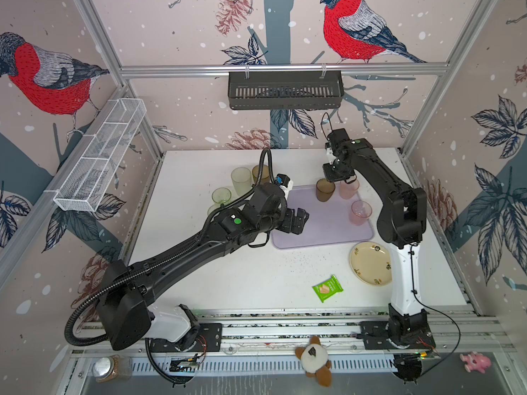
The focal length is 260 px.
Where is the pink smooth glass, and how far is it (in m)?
(357, 216), 0.922 m
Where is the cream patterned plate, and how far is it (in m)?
(370, 262), 0.873 m
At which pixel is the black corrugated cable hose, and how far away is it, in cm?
(253, 189), 58.3 cm
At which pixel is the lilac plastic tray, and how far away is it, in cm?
(329, 223), 98.5 cm
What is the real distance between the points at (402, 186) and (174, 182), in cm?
88.2
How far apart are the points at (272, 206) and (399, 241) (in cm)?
30.3
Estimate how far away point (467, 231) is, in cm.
87.5
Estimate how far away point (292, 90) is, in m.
1.08
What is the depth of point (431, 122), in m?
1.10
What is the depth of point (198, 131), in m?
1.18
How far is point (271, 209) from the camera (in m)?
0.59
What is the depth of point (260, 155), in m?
0.59
